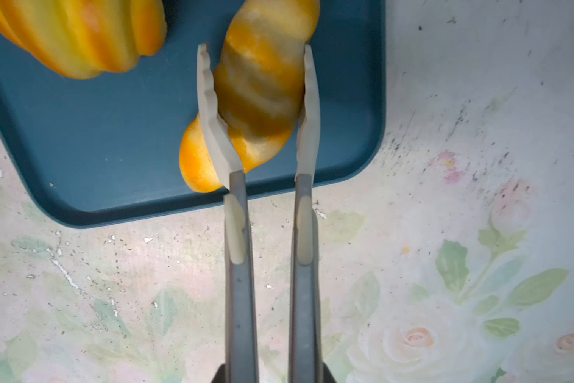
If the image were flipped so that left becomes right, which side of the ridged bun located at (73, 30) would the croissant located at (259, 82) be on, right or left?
left
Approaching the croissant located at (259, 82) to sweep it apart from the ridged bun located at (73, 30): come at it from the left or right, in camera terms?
left
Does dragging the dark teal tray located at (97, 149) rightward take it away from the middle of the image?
no
